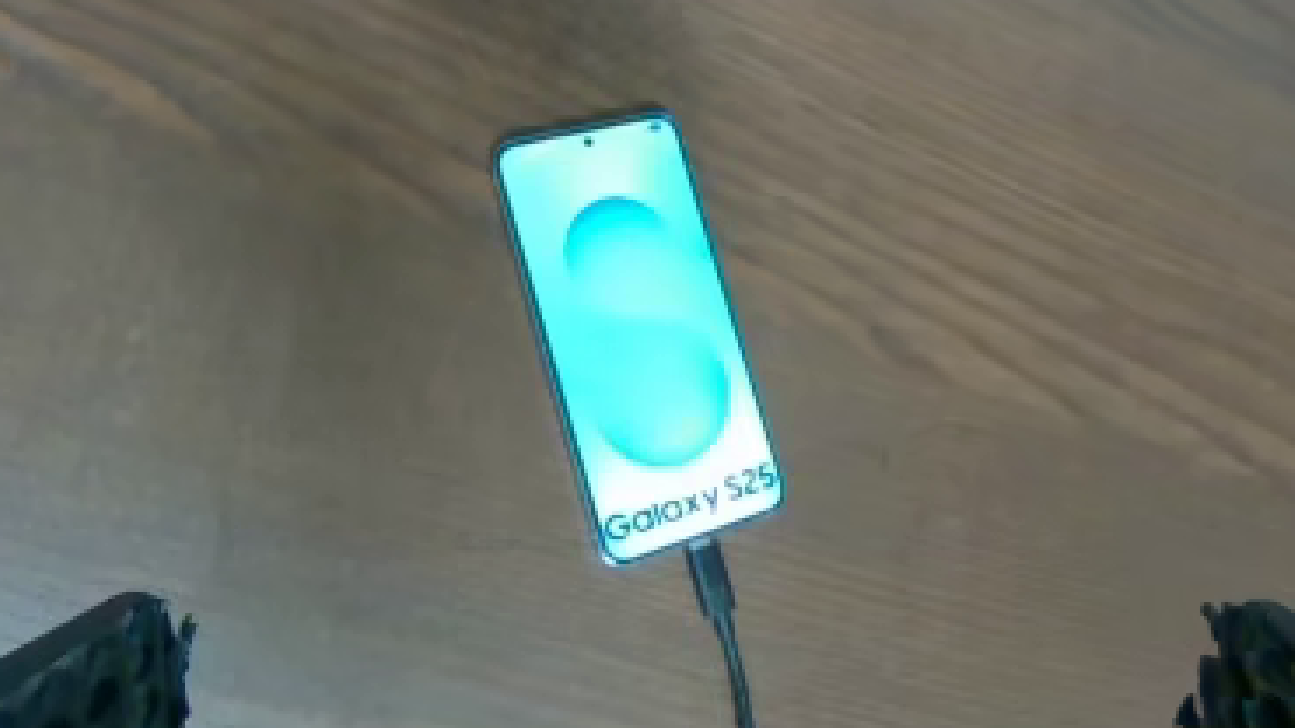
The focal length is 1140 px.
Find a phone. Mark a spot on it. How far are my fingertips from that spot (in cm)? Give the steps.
Where the fingertips would meet: pixel (681, 666), depth ~ 9.5 cm
Phone: pixel (649, 365), depth ~ 38.7 cm
Ahead = object depth - fingertip depth = 38.7 - 9.5 = 29.2 cm
Right of the fingertips ~ -1.4 cm
Down from the fingertips ~ 0.1 cm
Straight-line distance = sqrt(ahead**2 + right**2 + down**2) = sqrt(29.2**2 + (-1.4)**2 + 0.1**2) = 29.2 cm
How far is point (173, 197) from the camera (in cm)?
34.7
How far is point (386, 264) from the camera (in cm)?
36.8
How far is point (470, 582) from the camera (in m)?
0.358
